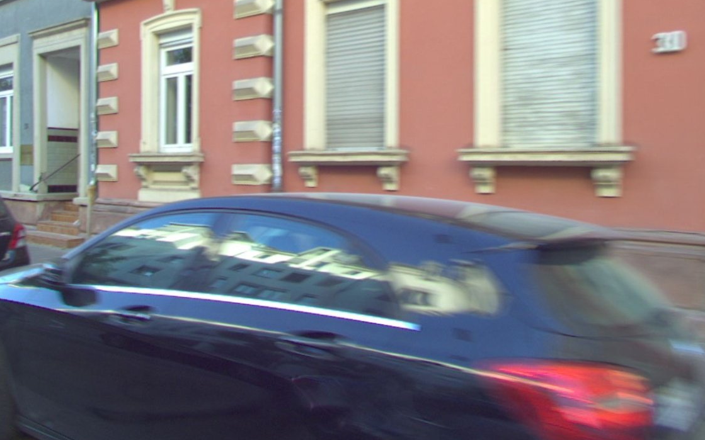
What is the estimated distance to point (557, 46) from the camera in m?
6.07

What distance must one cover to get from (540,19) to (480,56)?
648 mm

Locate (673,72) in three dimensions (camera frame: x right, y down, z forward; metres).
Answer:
(2.64, -1.19, 5.37)

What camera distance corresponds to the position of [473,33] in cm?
638

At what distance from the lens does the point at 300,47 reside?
7.65 m

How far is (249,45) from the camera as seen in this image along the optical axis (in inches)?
309

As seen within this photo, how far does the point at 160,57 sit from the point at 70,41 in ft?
8.49

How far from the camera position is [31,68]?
37.2 feet

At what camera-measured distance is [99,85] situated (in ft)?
32.4

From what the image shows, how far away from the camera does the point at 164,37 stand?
360 inches

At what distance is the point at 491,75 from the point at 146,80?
17.6 ft

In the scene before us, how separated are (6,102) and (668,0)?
487 inches

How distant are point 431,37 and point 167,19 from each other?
429 cm

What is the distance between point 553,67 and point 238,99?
3947 millimetres

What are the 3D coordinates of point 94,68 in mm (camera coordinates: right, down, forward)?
(-4356, -2472, 10080)

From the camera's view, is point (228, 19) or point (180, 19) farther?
point (180, 19)

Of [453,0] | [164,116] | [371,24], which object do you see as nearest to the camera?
[453,0]

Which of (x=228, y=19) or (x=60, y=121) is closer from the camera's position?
(x=228, y=19)

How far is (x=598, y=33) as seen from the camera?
232 inches

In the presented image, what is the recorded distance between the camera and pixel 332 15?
755cm

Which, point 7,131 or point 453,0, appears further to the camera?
point 7,131

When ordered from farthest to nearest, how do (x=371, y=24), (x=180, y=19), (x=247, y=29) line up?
(x=180, y=19)
(x=247, y=29)
(x=371, y=24)

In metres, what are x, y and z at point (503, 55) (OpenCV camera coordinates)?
(1.51, -1.61, 6.35)
